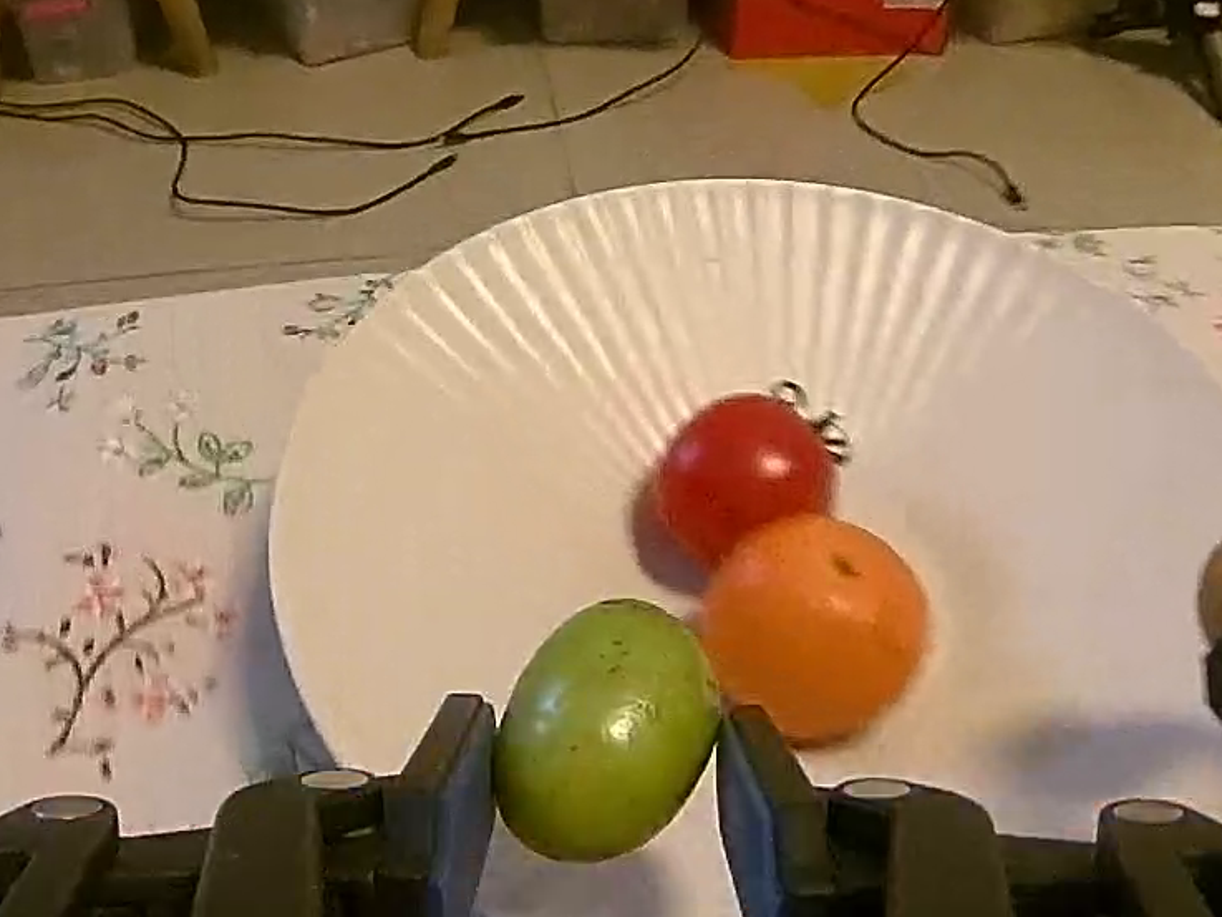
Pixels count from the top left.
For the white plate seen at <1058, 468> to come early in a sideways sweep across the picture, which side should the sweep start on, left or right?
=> Right
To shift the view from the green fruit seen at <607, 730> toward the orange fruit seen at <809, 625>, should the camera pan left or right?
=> Right
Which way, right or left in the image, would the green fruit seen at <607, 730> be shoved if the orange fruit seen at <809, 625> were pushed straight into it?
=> Left
